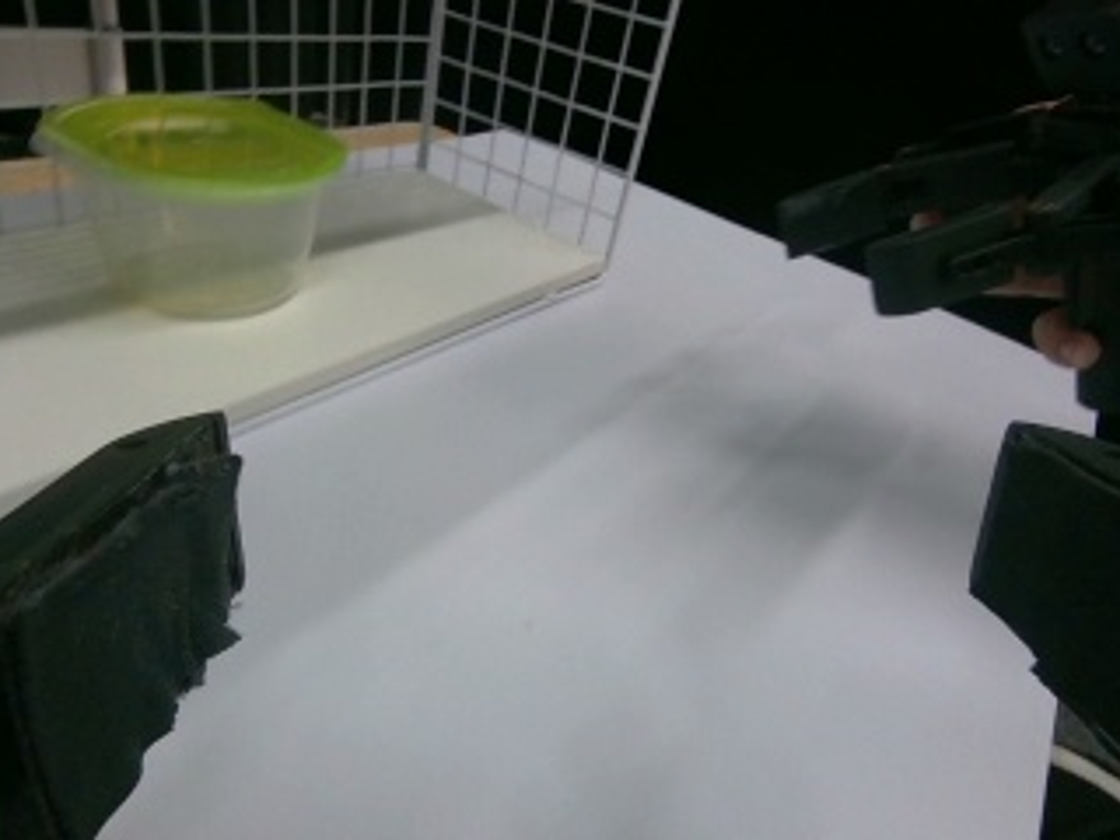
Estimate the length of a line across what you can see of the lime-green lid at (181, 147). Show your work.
Physical span ≈ 10.8 cm
Edge pixels: (40, 147), (344, 147)
Span in pixels = 344 - 40 = 304 px
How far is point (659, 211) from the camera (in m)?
0.59
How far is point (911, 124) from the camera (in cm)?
61.2
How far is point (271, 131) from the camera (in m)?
0.33
